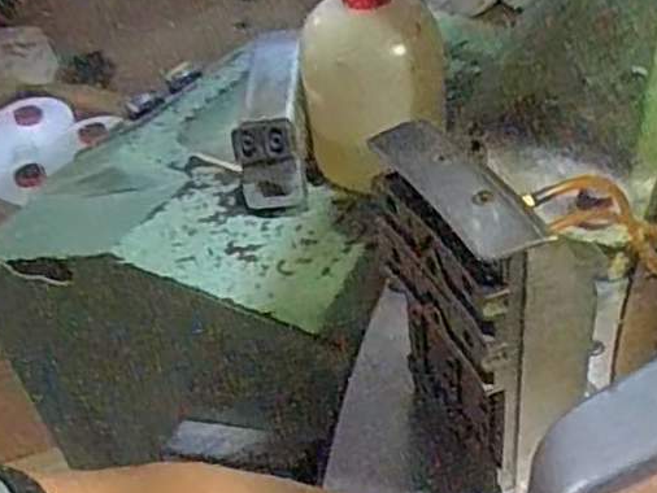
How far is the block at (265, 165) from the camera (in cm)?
50.8
